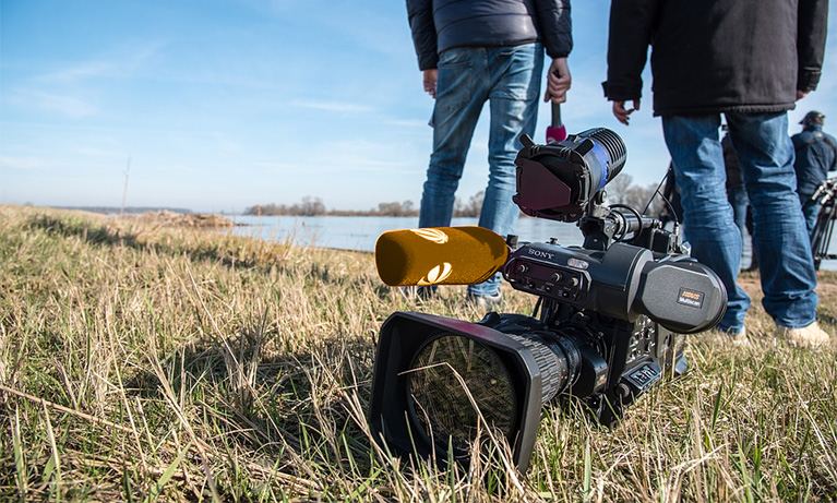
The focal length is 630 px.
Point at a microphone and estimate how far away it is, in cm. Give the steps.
Location: (439, 255)
Endpoints: (375, 259), (507, 252)
Apparent size = sqrt((507 - 375)**2 + (259 - 252)**2) = 132 px
Actual size ~ 14.8 cm
Depth = focal length * actual size / apparent size = 630 * 14.8 / 132 = 70.6 cm
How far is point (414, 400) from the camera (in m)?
0.755
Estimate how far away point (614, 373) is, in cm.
79.8
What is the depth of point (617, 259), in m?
0.701
